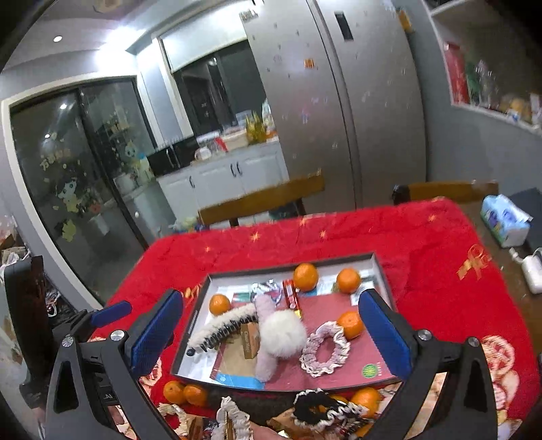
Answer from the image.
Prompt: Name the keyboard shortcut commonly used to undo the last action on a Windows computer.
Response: Ctrl+Z

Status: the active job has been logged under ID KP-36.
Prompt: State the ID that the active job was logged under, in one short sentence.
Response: The active job was logged under ID KP-36.

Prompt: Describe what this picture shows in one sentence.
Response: A robot gripper's black jaws with blue pads reach toward a table with a red cloth, where small oranges and assorted soft and fluffy items lie in and around a tray, in a kitchen with a large metallic fridge.

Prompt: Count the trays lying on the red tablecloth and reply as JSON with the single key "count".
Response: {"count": 1}

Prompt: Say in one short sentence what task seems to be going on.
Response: The gripper seems to be picking up or sorting small items on the table.

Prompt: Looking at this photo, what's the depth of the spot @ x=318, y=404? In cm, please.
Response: 14.8

